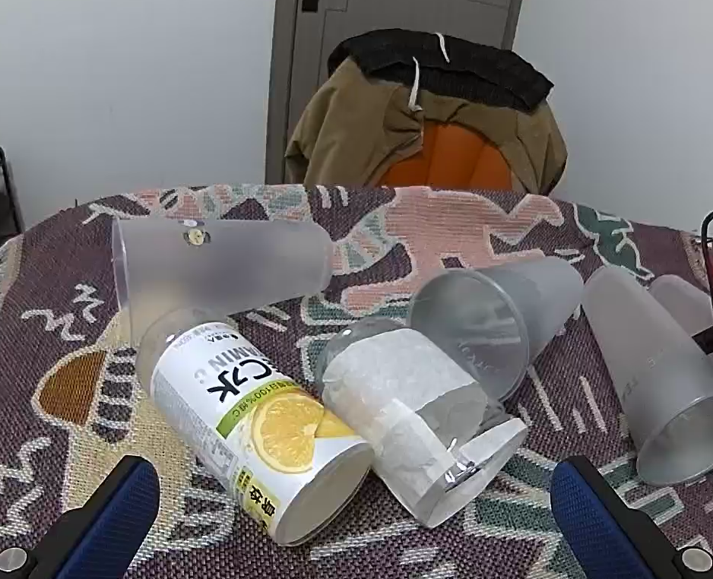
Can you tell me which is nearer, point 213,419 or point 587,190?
point 213,419

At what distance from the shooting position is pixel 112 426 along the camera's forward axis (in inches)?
9.50

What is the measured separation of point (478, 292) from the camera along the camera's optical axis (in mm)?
267

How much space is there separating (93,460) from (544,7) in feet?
5.874

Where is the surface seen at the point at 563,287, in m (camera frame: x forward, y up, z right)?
(0.332, 0.003, 0.157)

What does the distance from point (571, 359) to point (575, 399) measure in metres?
0.047

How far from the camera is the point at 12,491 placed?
7.52 inches

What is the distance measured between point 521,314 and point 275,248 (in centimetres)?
17.2

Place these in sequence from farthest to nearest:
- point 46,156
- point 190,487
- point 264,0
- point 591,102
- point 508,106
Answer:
point 46,156
point 264,0
point 591,102
point 508,106
point 190,487

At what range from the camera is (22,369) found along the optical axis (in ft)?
0.856

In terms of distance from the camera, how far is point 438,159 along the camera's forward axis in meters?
1.068

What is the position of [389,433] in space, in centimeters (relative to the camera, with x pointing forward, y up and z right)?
(20.9, -6.6, 1.5)

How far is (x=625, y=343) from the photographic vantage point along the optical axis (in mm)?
303

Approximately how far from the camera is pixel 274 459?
180mm

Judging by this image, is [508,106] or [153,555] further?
[508,106]

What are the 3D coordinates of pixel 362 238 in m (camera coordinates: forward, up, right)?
(0.433, 0.047, 0.006)

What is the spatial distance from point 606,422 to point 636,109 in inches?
44.42

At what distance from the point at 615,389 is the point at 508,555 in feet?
0.590

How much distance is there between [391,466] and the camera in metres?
0.210

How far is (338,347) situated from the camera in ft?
0.802

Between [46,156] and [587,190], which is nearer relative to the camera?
[587,190]

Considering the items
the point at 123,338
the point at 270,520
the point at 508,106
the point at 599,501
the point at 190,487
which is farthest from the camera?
the point at 508,106

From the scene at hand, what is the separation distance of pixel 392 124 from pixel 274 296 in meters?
0.765
